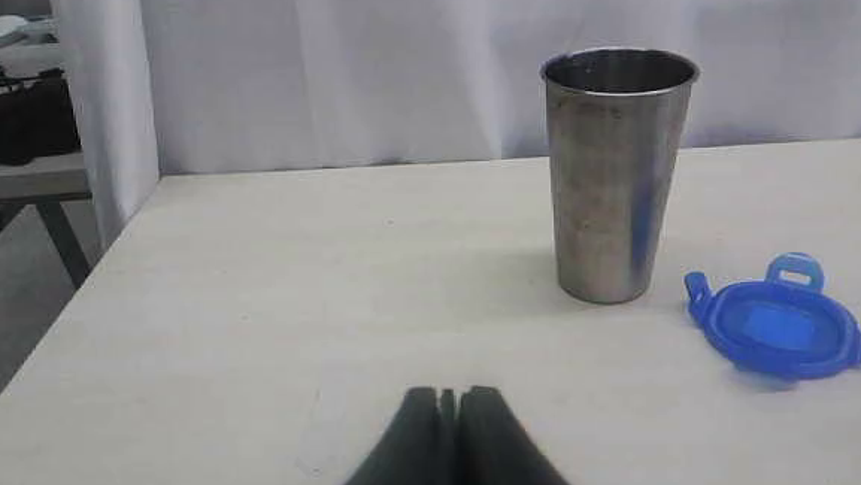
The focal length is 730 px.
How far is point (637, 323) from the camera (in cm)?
45.2
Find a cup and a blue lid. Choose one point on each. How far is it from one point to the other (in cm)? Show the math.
Cup: pixel (617, 173), depth ~ 41.9 cm
Blue lid: pixel (785, 323), depth ~ 43.6 cm
Gap in the image plane ~ 13.4 cm
Depth gap = 43.6 - 41.9 = 1.7 cm
Straight-line distance = sqrt(gap in the image plane**2 + depth gap**2) = sqrt(13.4**2 + 1.7**2) = 13.5 cm
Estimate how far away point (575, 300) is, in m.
0.477
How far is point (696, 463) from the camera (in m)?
0.354
